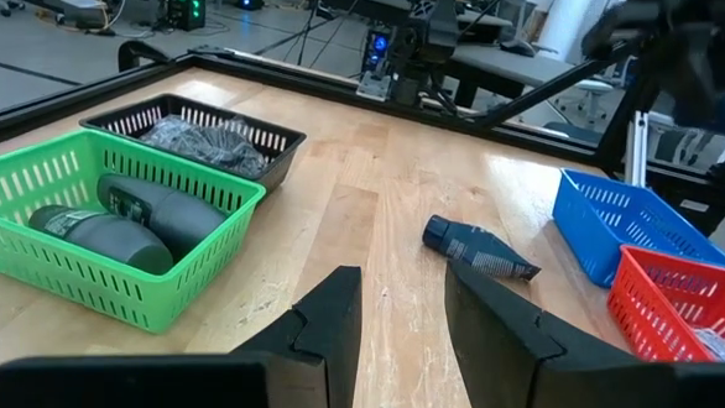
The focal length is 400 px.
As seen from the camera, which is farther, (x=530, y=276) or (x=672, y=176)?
(x=672, y=176)

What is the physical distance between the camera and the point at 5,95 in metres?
2.072

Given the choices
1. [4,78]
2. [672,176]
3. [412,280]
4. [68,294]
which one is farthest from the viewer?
[4,78]

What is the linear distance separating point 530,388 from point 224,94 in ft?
1.979

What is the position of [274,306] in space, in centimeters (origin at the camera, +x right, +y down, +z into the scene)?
(-5.9, 6.8, 26.9)

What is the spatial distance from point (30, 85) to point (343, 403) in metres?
2.942

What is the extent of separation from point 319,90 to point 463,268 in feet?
2.016

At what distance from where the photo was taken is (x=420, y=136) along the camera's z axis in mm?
615

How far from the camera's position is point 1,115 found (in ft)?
1.194

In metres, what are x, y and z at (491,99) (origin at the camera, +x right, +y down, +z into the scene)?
(0.353, -0.286, 1.092)

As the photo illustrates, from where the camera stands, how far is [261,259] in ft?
1.002

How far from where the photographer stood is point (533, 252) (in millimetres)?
392

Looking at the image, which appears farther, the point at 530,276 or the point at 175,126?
the point at 175,126

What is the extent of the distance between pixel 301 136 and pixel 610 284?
317mm

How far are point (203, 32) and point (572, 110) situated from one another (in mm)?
3388

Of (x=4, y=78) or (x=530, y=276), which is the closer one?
(x=530, y=276)

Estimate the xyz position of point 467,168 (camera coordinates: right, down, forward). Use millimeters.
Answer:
(142, -48, 545)

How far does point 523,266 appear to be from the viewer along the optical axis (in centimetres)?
32.2

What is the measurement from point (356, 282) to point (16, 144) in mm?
418

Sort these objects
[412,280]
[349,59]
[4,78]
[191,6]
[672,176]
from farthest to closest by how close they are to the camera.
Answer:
1. [191,6]
2. [349,59]
3. [4,78]
4. [672,176]
5. [412,280]

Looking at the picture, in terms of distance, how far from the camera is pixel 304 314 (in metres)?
0.072

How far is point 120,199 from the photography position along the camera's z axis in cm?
27.2

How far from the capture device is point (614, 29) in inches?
12.62
